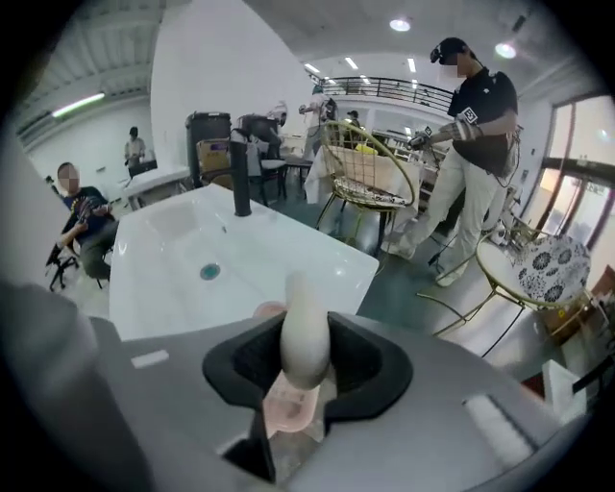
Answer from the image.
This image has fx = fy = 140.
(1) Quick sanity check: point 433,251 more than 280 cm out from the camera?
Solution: nope
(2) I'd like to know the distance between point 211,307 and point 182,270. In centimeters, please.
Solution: 16.5
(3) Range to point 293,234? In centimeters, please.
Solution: 30.8
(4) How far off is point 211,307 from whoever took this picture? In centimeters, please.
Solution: 27.8
